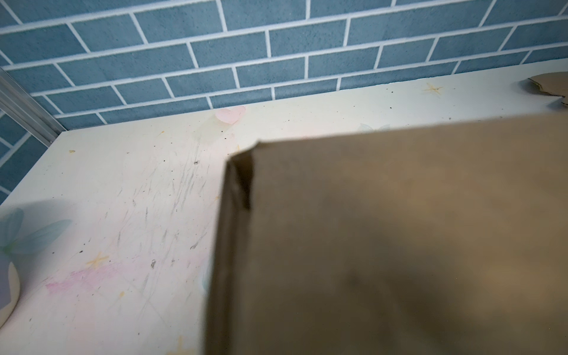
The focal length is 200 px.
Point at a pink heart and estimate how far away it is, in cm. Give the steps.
Pixel: (227, 116)
Edge pixels: (217, 118), (244, 113)
Apparent size = sqrt((244 - 217)^2 + (118 - 113)^2) = 27 px
Physical size: about 4.7 cm
Distance = focal length * physical size / apparent size = 200 * 4.7 / 27 = 34.8 cm
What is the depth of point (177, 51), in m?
0.320
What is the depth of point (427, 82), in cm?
33.9
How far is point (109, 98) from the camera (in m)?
0.368
